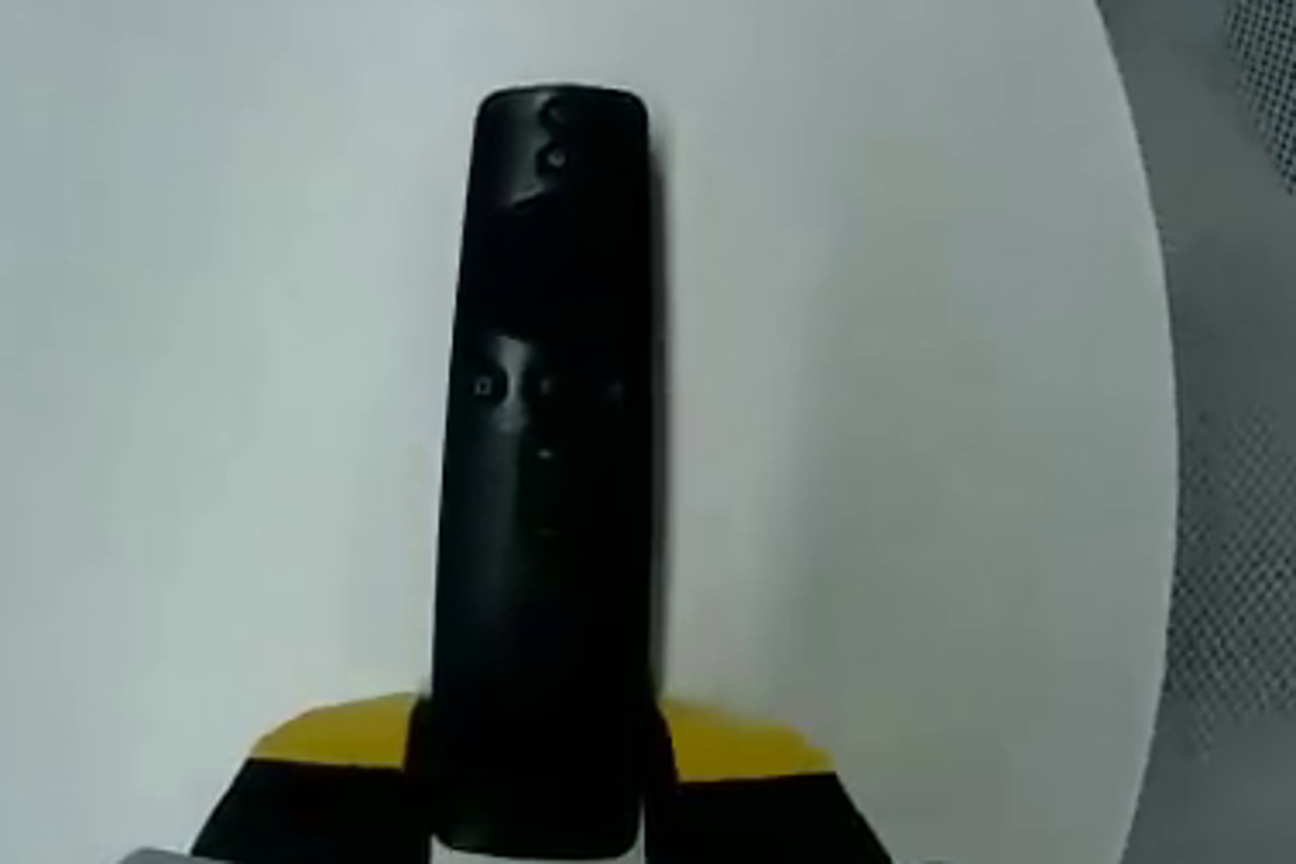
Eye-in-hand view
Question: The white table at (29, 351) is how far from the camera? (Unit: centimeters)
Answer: 14.8

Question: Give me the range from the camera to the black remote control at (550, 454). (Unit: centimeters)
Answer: 11.5

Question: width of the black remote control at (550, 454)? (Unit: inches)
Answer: 1.4

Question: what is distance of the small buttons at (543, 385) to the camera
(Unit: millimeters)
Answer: 117

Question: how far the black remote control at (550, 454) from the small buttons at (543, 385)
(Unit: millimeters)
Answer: 11

